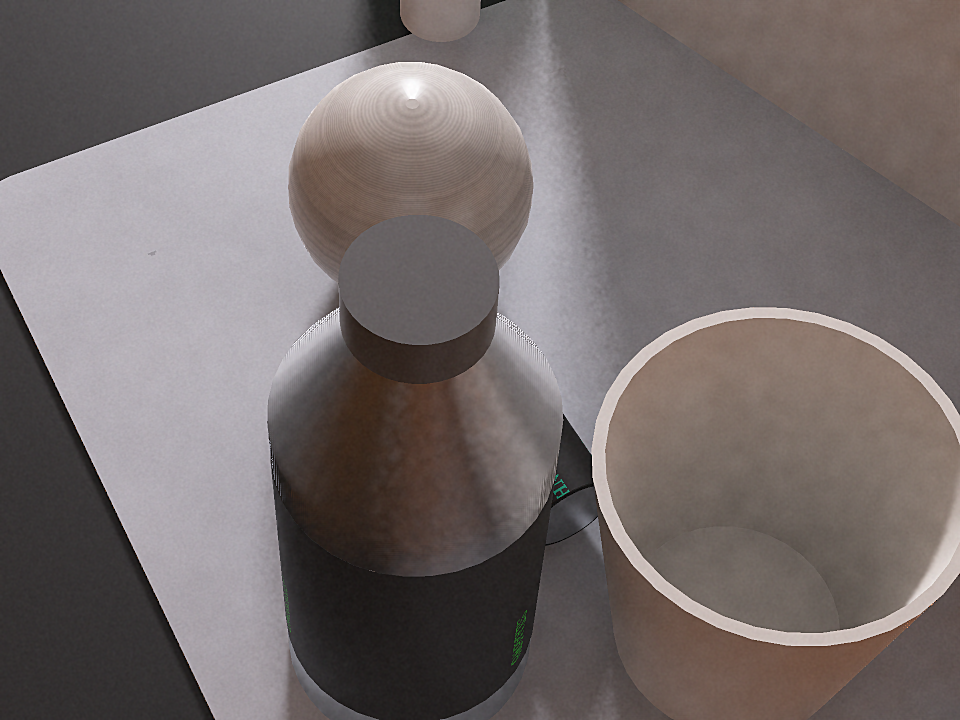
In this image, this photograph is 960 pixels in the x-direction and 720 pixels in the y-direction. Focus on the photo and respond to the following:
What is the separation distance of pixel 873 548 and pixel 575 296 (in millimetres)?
121

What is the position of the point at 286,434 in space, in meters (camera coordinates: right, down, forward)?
(-0.039, 0.015, 0.379)

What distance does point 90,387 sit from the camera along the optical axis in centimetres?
51.4

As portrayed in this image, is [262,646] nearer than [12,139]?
Yes

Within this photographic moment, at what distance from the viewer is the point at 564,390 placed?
1.706 ft

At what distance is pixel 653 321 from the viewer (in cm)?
53.4

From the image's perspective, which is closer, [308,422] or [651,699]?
[308,422]

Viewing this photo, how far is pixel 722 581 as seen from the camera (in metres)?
0.485

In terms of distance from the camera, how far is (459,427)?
364 mm

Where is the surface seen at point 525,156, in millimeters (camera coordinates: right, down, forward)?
(12, -54, 505)

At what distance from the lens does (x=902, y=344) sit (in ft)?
1.749

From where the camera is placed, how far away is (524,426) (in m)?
0.375

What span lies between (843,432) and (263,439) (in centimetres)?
15.5

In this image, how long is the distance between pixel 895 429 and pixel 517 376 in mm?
113

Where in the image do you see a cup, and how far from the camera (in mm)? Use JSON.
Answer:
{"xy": [771, 510], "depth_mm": 486}

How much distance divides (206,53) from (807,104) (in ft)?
0.607

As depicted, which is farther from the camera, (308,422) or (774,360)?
(774,360)

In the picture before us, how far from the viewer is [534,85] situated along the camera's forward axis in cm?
58.1
